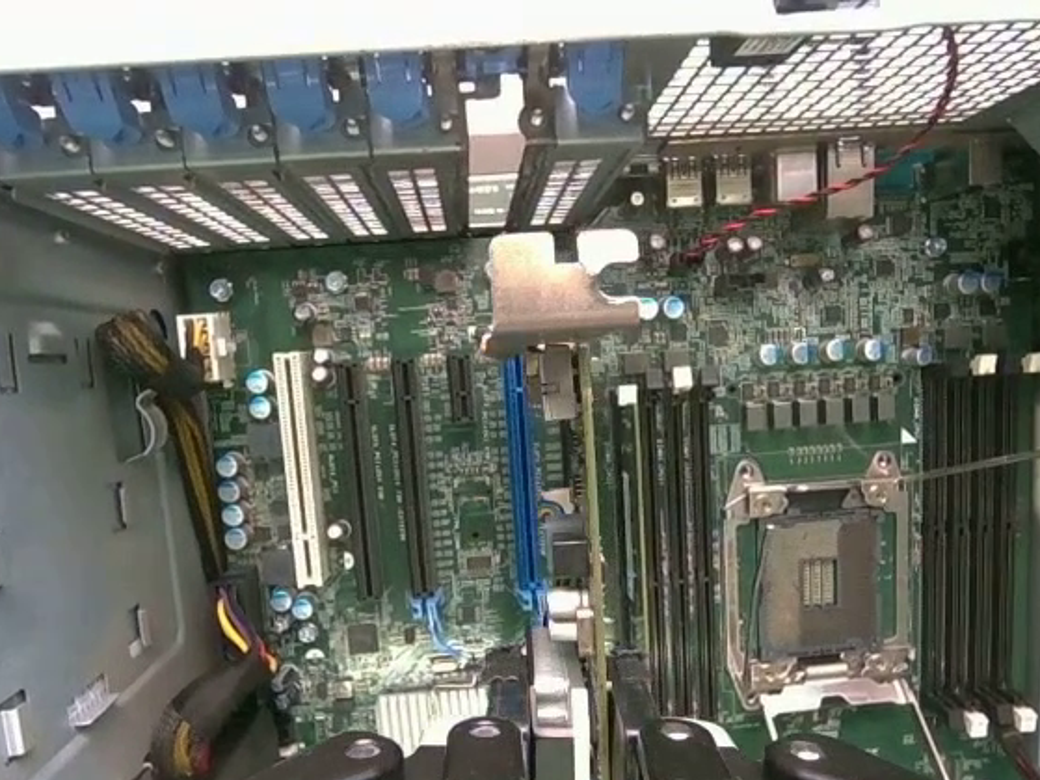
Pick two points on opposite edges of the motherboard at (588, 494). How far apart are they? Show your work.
Physical size ≈ 31.6 cm
Endpoints: (222, 503), (1025, 485)
Apparent size = √((1025 - 222)² + (503 - 485)²) = 803 px
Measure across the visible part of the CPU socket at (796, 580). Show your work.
Physical size ≈ 7.5 cm
Endpoints: (726, 583), (906, 576)
Apparent size = √((906 - 726)² + (583 - 576)²) = 180 px
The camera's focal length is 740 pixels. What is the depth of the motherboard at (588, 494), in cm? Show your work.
Depth = focal length · physical size / apparent size = 740 · 31.6 / 803 = 29.1 cm
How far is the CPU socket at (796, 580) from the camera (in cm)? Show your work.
Depth = focal length · physical size / apparent size = 740 · 7.5 / 180 = 30.8 cm
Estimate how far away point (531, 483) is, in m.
0.276
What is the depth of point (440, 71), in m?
0.157
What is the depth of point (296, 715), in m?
0.286
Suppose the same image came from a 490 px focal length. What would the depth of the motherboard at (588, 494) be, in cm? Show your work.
Depth = focal length · physical size / apparent size = 490 · 31.6 / 803 = 19.3 cm
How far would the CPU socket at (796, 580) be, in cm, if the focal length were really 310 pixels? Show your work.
Depth = focal length · physical size / apparent size = 310 · 7.5 / 180 = 12.9 cm
